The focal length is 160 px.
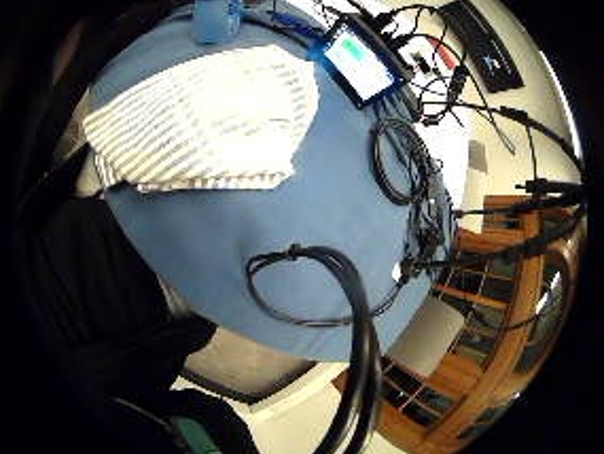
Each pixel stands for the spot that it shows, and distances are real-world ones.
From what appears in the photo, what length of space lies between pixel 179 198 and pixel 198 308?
5.12 inches

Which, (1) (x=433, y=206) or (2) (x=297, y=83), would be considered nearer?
(2) (x=297, y=83)

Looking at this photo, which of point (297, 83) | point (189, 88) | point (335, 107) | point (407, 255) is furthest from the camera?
point (407, 255)

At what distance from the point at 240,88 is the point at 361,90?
0.178 m

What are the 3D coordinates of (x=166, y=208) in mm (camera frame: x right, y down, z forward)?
(-141, -16, 133)

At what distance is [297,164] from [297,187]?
0.029m

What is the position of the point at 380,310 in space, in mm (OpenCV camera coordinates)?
(156, 169, 283)

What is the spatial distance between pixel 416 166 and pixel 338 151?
0.202 m

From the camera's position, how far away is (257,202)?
170 millimetres

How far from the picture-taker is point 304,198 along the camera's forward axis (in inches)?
7.50

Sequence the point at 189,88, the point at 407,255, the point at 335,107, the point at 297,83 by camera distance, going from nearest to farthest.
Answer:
the point at 189,88
the point at 297,83
the point at 335,107
the point at 407,255

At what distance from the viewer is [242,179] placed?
151mm

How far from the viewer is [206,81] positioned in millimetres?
102

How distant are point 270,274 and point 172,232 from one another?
120 mm

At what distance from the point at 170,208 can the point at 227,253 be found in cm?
7.9

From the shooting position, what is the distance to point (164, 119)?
0.095 metres

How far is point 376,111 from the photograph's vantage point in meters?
0.226

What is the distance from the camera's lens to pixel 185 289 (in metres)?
0.151

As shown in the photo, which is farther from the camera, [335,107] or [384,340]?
[384,340]

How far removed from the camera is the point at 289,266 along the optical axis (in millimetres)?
194

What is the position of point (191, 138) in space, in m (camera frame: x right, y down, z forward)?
(-0.100, -0.078, 0.112)

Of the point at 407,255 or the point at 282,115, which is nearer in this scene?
the point at 282,115

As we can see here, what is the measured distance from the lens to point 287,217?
0.606 feet
